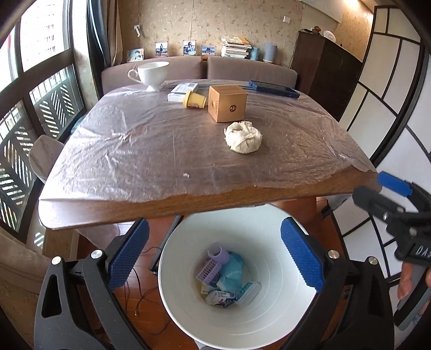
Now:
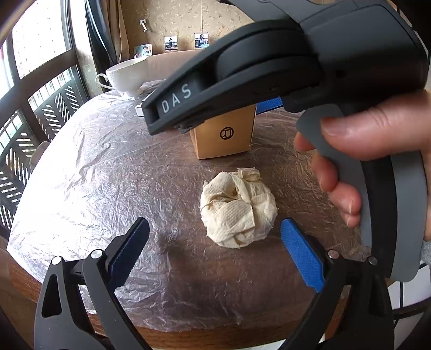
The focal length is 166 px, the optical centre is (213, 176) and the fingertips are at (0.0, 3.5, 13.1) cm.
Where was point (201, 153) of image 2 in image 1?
[218, 118]
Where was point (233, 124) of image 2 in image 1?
[236, 103]
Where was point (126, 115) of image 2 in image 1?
[157, 100]
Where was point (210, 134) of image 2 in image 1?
[224, 108]
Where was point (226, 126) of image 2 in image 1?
[233, 104]
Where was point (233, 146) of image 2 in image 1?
[236, 116]
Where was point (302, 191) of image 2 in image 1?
[273, 136]
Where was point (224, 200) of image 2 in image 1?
[238, 130]
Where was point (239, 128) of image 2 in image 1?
[239, 106]
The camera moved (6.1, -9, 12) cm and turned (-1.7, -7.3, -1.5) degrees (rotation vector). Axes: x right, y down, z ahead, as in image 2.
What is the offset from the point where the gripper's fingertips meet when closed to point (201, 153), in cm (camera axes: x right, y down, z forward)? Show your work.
Same point in image 1: (218, 118)
Lens distortion: too large to triangulate
Estimated depth: about 15.6 cm
Right of the camera = (x - centre x) * depth / focal length = (201 - 213) * 15.6 / 166 = -1.1 cm
Down from the camera = (y - centre y) * depth / focal length = (153 - 176) * 15.6 / 166 = -2.2 cm
Offset = (right, down, depth) - fingertips = (-1.1, -2.2, 15.6) - (0.0, 3.5, 13.1) = (-1.1, -5.7, 2.5) cm
If I closed now, would that point be between the fingertips? no
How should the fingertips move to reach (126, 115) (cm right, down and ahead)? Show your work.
Same point in image 1: (157, 100)
Lens distortion: too large to triangulate
Estimated depth: about 23.0 cm
Right of the camera: about -14.2 cm
Down from the camera: about -9.9 cm
Offset = (right, down, depth) - fingertips = (-14.2, -9.9, 23.0) - (0.0, 3.5, 13.1) = (-14.2, -13.4, 9.9) cm
If I closed now, would that point be between the fingertips? no
